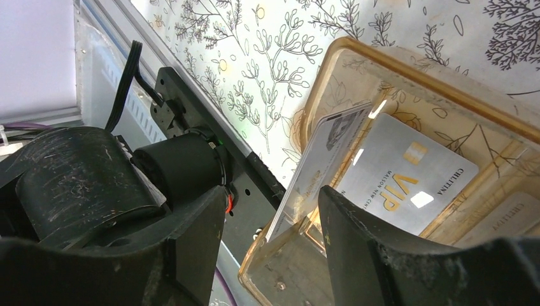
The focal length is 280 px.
**Question:** If the photo were flipped vertically, which side would the silver card @ (407, 181) be on, right or left?
**Answer:** right

**Question:** If some code reports x(the credit card @ (325, 153)) < x(the silver card @ (407, 181)) for this photo, which way across the image, left or right, does its x-axis run?
**Answer:** right

